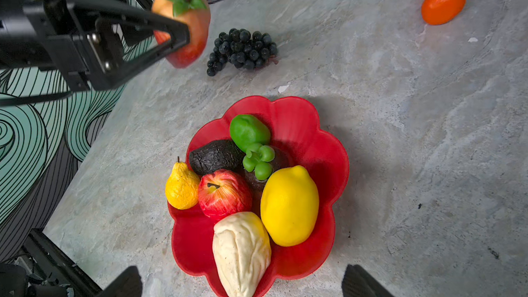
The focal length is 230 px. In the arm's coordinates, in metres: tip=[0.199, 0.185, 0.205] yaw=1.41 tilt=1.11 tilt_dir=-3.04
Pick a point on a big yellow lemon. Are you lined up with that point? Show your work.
Big yellow lemon: pixel (290, 195)
Where the gripper would land if it went straight down: (328, 295)
Gap right in the image: about -0.008 m
Gap up in the image: about 0.079 m
Image right, in the arm's axes = (cos(yaw), sin(yaw)) = (cos(1.41), sin(1.41)) = (0.160, 0.987)
Image up, in the arm's axes = (-sin(yaw), cos(yaw)) = (-0.987, 0.160)
Move = gap right * image right + gap up * image up = -0.008 * (0.160, 0.987) + 0.079 * (-0.987, 0.160) = (-0.079, 0.005) m
Target = tip + move = (0.199, 0.185) + (-0.079, 0.005) = (0.120, 0.190) m
Length of the move = sqrt((-0.079)^2 + 0.005^2) = 0.079 m
Lined up (within 0.02 m)? 0.079 >= 0.02, so no
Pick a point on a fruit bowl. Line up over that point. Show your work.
Fruit bowl: pixel (290, 116)
Where the gripper would land if it went straight down: (328, 295)
Gap right in the image: about -0.003 m
Gap up in the image: about 0.200 m
Image right, in the arm's axes = (cos(yaw), sin(yaw)) = (cos(1.41), sin(1.41)) = (0.160, 0.987)
Image up, in the arm's axes = (-sin(yaw), cos(yaw)) = (-0.987, 0.160)
Move = gap right * image right + gap up * image up = -0.003 * (0.160, 0.987) + 0.200 * (-0.987, 0.160) = (-0.198, 0.029) m
Target = tip + move = (0.199, 0.185) + (-0.198, 0.029) = (0.001, 0.214) m
Length of the move = sqrt((-0.198)^2 + 0.029^2) = 0.200 m
Lined up to begin with (within 0.02 m)? 0.200 >= 0.02, so no
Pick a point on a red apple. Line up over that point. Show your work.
Red apple: pixel (223, 190)
Where the gripper would land if it went straight down: (328, 295)
Gap right in the image: about -0.091 m
Gap up in the image: about 0.103 m
Image right, in the arm's axes = (cos(yaw), sin(yaw)) = (cos(1.41), sin(1.41)) = (0.160, 0.987)
Image up, in the arm's axes = (-sin(yaw), cos(yaw)) = (-0.987, 0.160)
Move = gap right * image right + gap up * image up = -0.091 * (0.160, 0.987) + 0.103 * (-0.987, 0.160) = (-0.116, -0.073) m
Target = tip + move = (0.199, 0.185) + (-0.116, -0.073) = (0.083, 0.112) m
Length of the move = sqrt((-0.116)^2 + (-0.073)^2) = 0.137 m
Lined up to begin with (within 0.02 m)? 0.137 >= 0.02, so no
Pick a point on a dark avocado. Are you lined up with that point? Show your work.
Dark avocado: pixel (219, 155)
Where the gripper would land if it went straight down: (328, 295)
Gap right in the image: about -0.108 m
Gap up in the image: about 0.163 m
Image right, in the arm's axes = (cos(yaw), sin(yaw)) = (cos(1.41), sin(1.41)) = (0.160, 0.987)
Image up, in the arm's axes = (-sin(yaw), cos(yaw)) = (-0.987, 0.160)
Move = gap right * image right + gap up * image up = -0.108 * (0.160, 0.987) + 0.163 * (-0.987, 0.160) = (-0.178, -0.081) m
Target = tip + move = (0.199, 0.185) + (-0.178, -0.081) = (0.021, 0.104) m
Length of the move = sqrt((-0.178)^2 + (-0.081)^2) = 0.196 m
Lined up (within 0.02 m)? 0.196 >= 0.02, so no
